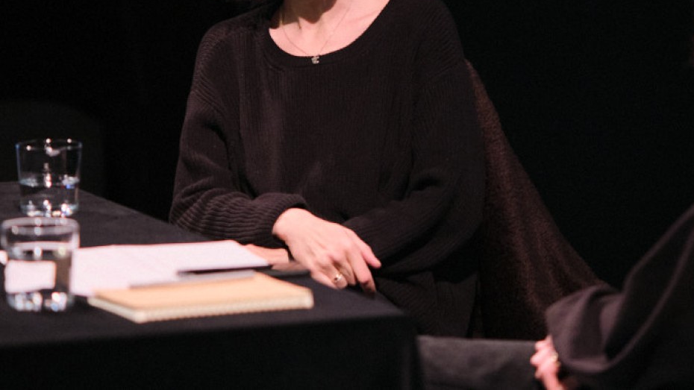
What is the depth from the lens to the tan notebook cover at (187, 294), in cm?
648.6
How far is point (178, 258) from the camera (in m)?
6.651
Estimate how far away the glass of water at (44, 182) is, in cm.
694.8
